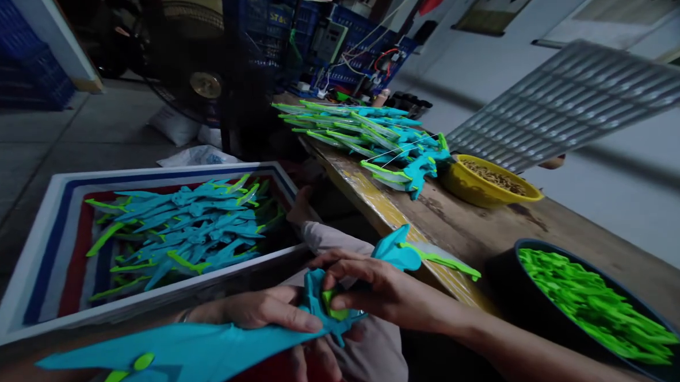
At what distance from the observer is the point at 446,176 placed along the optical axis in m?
0.831

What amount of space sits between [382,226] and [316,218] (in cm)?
29.6

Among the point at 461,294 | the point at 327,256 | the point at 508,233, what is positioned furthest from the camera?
the point at 508,233

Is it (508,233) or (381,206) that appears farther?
(508,233)

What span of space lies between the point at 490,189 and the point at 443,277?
1.588ft

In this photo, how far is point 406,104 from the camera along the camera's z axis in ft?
8.206

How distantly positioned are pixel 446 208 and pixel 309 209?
49.2cm

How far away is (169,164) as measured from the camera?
3.600ft

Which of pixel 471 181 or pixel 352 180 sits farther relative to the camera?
pixel 471 181

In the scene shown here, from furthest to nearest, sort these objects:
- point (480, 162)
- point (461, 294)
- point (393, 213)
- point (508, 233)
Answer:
point (480, 162)
point (508, 233)
point (393, 213)
point (461, 294)

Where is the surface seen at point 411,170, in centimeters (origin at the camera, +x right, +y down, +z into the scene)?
(21.8, -8.4, 63.0)

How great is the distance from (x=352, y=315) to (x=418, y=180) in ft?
1.849

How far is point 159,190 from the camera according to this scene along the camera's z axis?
0.651 metres

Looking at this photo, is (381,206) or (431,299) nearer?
(431,299)

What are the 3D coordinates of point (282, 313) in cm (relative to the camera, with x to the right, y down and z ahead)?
(-5.7, 16.3, 16.5)

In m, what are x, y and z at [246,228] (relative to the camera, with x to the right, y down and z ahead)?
(-0.430, 0.236, 0.753)

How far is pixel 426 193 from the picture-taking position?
29.13 inches

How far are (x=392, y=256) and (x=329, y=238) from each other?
0.224 meters

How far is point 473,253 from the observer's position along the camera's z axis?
1.827 ft

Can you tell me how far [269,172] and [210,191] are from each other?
330 mm

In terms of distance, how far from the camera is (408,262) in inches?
11.66

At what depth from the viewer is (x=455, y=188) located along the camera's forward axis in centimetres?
79.3

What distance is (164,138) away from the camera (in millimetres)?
1195
